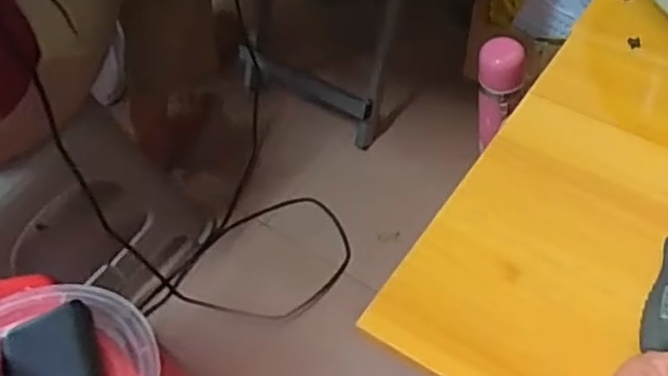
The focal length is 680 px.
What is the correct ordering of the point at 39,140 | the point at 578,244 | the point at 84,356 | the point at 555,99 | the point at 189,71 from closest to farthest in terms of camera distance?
the point at 578,244 → the point at 555,99 → the point at 84,356 → the point at 39,140 → the point at 189,71

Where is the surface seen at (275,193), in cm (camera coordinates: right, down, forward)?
(-8.2, 0.6, 110.7)

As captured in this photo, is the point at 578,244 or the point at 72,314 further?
the point at 72,314

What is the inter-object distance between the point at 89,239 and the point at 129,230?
0.775 ft

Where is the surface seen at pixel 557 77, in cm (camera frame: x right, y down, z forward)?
(17.2, -8.5, 49.8)

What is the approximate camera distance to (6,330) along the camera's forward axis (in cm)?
72.3

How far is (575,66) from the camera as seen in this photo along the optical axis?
0.500 m

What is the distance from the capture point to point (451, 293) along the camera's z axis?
0.423m

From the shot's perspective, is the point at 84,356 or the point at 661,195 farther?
the point at 84,356

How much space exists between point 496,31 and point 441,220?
0.709 meters

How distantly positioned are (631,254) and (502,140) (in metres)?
0.120

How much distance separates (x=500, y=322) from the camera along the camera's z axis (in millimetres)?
409

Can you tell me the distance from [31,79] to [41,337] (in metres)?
0.249

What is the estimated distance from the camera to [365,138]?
110.2cm

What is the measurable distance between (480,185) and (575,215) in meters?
0.067

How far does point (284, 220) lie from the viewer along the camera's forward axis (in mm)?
1071

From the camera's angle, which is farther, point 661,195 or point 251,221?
point 251,221

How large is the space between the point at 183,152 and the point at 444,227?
79.8 cm

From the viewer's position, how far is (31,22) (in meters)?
0.765

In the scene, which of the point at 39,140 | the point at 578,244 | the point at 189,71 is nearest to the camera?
the point at 578,244

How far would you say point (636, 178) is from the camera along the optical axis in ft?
1.415

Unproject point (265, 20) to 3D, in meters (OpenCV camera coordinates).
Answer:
(-0.108, -0.281, 1.160)

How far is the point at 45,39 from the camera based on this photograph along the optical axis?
760mm
